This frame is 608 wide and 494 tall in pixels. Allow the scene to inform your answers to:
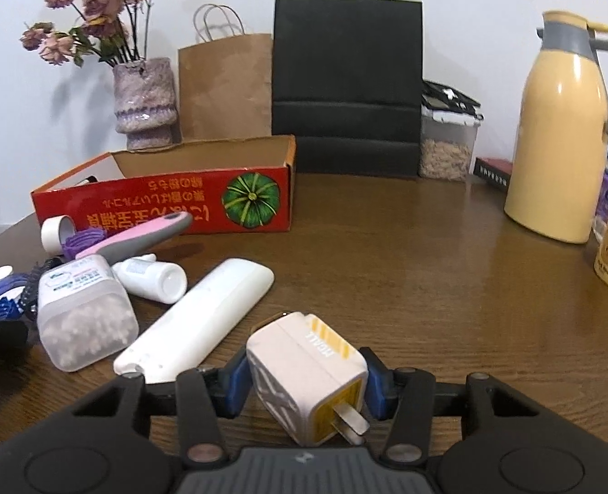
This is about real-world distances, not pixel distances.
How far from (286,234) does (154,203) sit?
14.4cm

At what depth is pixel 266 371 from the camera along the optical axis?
11.1cm

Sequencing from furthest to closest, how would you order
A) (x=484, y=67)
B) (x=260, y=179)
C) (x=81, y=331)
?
(x=484, y=67)
(x=260, y=179)
(x=81, y=331)

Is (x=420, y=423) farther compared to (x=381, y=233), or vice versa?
(x=381, y=233)

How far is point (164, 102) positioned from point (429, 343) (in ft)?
2.081

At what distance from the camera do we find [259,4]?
0.557m

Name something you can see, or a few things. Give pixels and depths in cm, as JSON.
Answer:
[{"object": "red box", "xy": [159, 205], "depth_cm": 33.4}, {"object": "white remote", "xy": [200, 319], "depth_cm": 20.0}, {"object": "plug adapter", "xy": [305, 369], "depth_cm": 10.8}, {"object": "yellow jug", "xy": [560, 137], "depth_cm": 31.0}]

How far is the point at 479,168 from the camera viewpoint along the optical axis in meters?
0.579

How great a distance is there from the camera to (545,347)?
0.190m

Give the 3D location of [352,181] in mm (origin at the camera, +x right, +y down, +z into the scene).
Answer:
(78, -106, 536)

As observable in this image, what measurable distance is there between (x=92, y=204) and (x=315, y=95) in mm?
387

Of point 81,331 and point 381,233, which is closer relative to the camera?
point 81,331

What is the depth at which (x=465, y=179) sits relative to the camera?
0.566 m

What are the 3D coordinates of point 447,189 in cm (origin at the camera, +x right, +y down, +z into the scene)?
(23.2, -9.6, 51.1)

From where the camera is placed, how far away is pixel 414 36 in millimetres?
459

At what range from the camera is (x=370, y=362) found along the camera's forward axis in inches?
4.41

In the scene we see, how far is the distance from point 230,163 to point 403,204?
0.283 m

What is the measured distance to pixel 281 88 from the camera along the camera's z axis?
53.4cm
